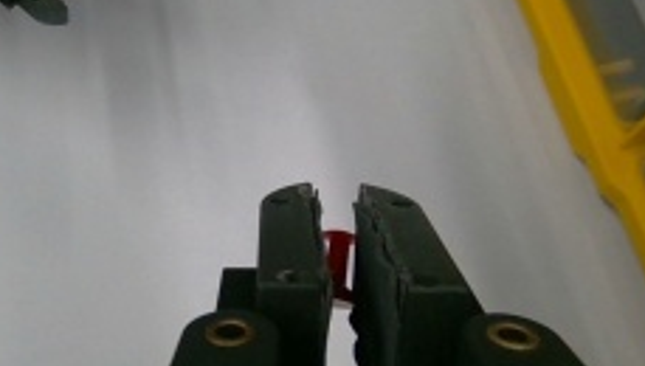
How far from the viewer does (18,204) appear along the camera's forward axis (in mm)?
314

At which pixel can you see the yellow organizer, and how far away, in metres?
(606,147), 0.288 metres

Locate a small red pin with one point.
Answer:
[339, 257]

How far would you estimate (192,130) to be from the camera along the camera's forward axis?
0.327 metres

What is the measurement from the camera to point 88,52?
13.68 inches

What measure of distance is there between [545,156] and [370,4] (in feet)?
0.417

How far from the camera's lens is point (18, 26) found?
355mm

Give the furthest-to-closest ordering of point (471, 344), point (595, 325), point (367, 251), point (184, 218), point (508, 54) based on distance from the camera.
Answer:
point (508, 54) > point (184, 218) > point (595, 325) > point (367, 251) > point (471, 344)

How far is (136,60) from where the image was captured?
345 millimetres

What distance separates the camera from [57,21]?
239 mm

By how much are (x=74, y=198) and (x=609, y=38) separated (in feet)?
0.884

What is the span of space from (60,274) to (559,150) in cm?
25.7

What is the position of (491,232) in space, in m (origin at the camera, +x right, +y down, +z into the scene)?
(0.080, 0.024, 0.300)

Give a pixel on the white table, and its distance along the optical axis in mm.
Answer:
[240,63], 342 mm

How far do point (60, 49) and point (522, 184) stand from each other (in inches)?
10.48

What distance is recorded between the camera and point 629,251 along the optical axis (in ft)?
0.964

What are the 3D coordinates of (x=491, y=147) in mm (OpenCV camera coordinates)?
(84, -18, 316)

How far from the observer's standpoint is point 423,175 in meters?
0.312

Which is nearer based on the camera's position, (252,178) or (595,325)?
(595,325)

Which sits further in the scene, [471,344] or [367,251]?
[367,251]
